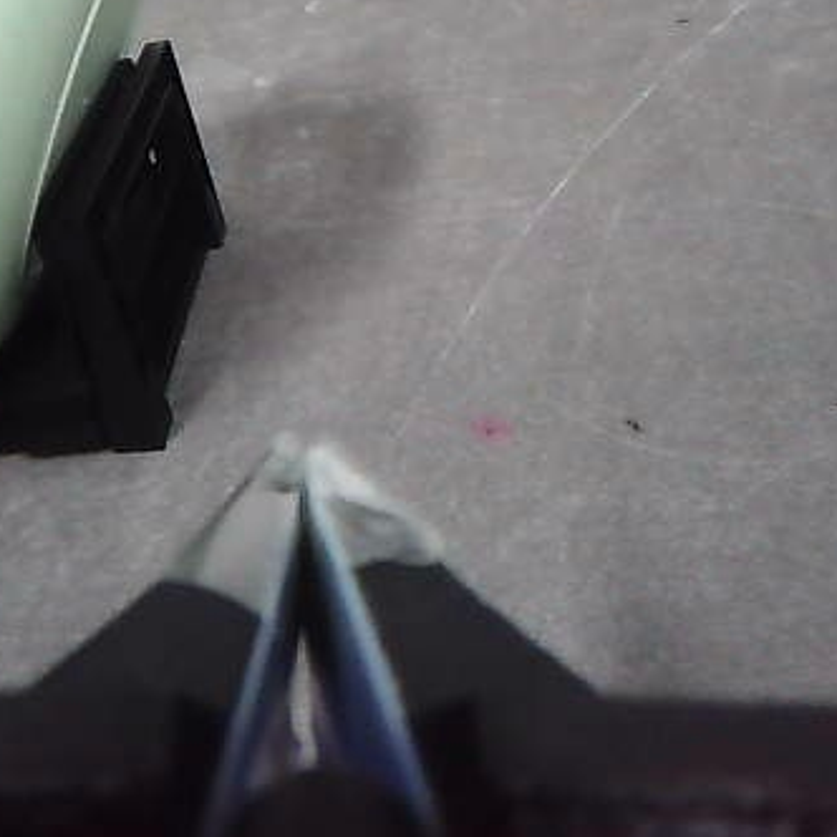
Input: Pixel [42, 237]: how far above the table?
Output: Its height is 0.075m.
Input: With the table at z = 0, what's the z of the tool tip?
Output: I'd estimate 0.121m.
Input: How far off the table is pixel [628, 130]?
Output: Its height is 0.000m.
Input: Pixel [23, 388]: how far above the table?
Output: It's 0.024m up.
